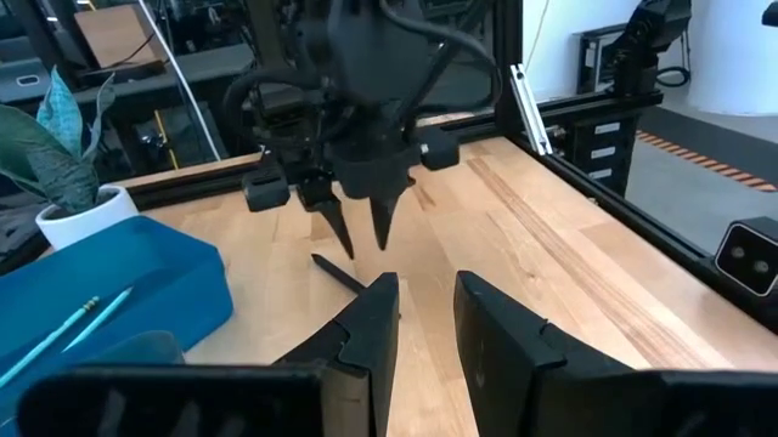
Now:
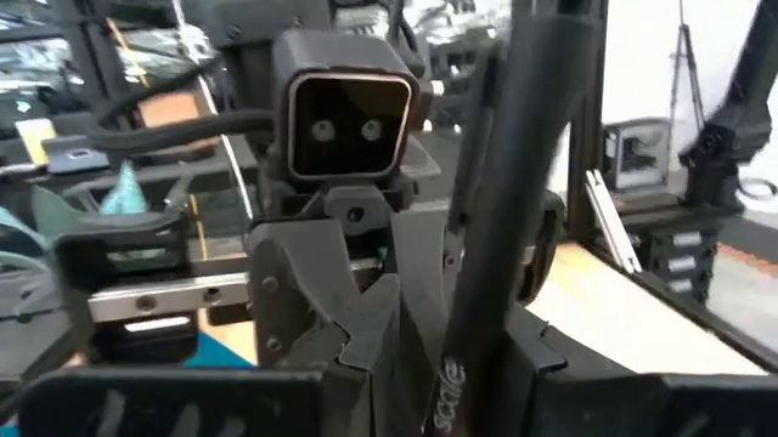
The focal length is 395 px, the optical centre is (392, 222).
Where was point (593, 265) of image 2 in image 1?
[518, 155]
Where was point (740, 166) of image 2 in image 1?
[660, 55]
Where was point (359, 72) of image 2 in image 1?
out of view
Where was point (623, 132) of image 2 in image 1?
[602, 41]
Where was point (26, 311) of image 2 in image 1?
[14, 247]
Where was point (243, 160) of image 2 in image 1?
[191, 76]
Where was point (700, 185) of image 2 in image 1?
[625, 76]
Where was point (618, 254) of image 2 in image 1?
[534, 141]
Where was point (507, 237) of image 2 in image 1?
moved
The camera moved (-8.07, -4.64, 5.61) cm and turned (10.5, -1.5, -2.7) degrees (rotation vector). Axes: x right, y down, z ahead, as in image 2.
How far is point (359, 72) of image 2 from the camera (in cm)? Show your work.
Match in image 1: out of view, so can't triangulate
Depth by eye ≈ 13.6 cm
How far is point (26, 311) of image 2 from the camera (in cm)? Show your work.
Match in image 1: (14, 247)
Lens distortion: small
Corrected for the turn = (14, 247) rotated by (-10.5, 1.5, 2.7) degrees = (22, 302)
Parallax in y = 302 − 311 = -9 px, too small to triangulate
Depth by eye ≈ 240.3 cm
